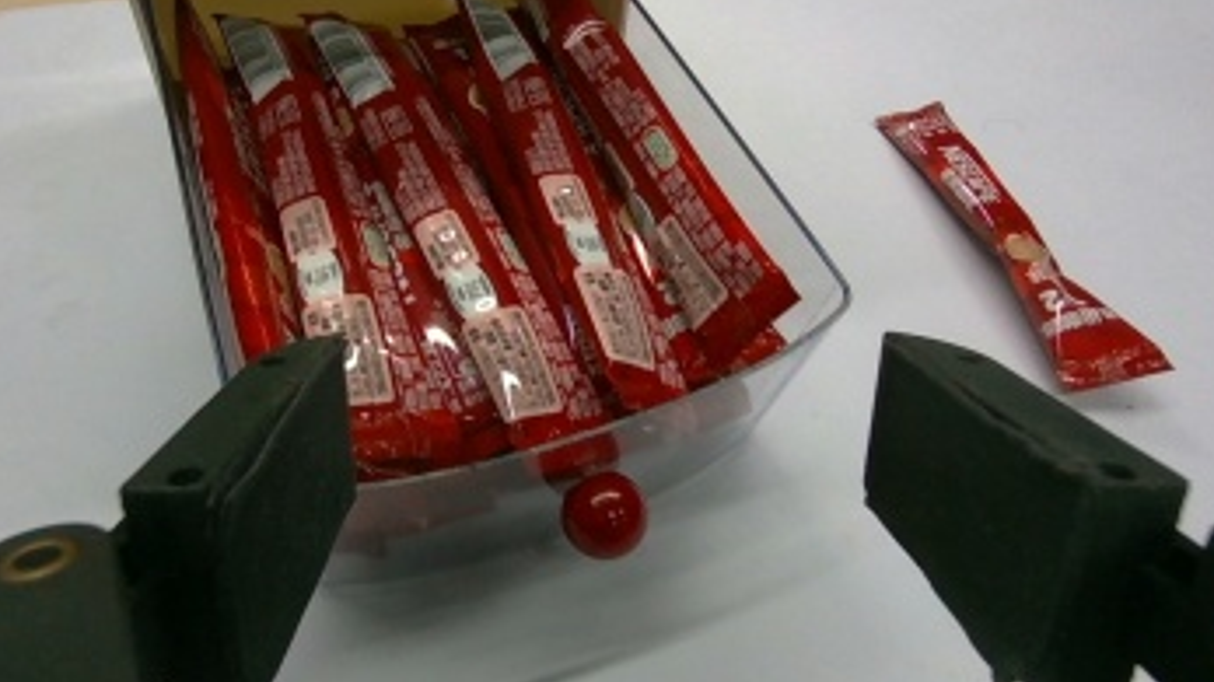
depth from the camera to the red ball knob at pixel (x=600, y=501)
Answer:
~14.9 cm
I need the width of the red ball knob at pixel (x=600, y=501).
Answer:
~1.7 cm
